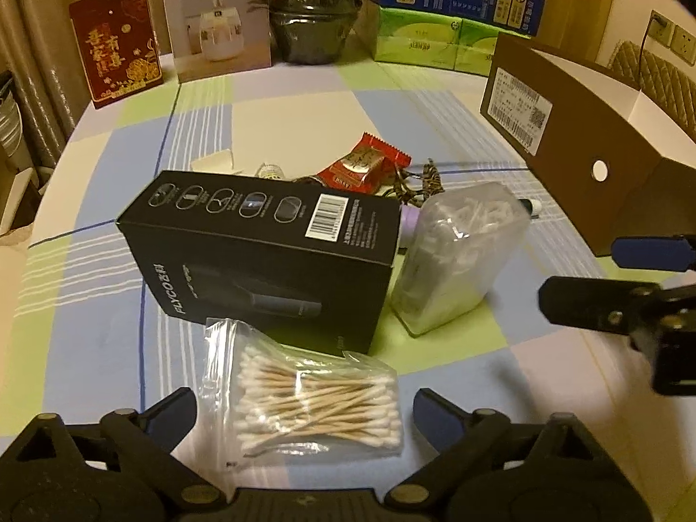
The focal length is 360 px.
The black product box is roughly 7.0 centimeters across.
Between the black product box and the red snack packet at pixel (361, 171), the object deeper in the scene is the red snack packet.
